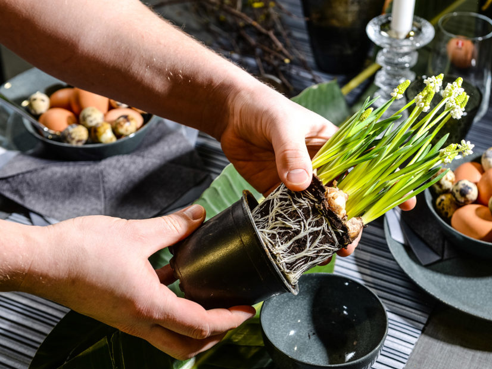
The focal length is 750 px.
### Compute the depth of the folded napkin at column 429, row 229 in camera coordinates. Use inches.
28.2 inches

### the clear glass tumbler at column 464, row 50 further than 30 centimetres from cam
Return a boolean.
true

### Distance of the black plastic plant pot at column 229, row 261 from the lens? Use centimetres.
57.7 centimetres

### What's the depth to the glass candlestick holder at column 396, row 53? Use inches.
32.9 inches

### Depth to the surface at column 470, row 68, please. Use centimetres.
81.6 centimetres

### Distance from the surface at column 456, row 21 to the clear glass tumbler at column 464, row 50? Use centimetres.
5.4 centimetres

